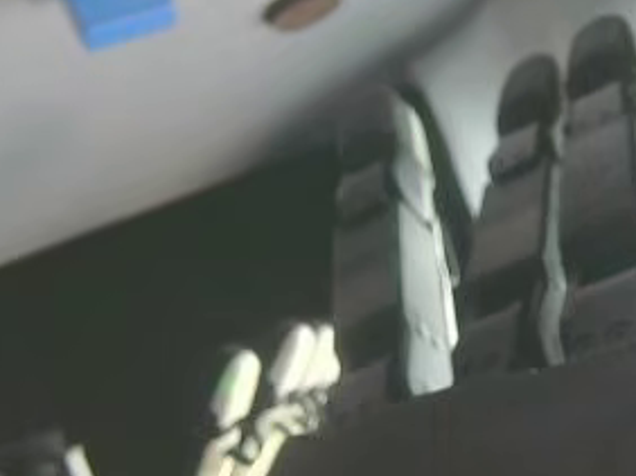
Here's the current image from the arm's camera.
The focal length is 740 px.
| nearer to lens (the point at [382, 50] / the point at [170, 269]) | point at [382, 50] |
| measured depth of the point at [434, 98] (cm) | 64.0 |
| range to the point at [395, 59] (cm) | 61.8 |
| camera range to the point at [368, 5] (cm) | 47.4 |
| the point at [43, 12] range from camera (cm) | 32.9 |
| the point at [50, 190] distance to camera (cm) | 57.7 |
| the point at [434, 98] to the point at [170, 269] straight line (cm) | 31.6 |
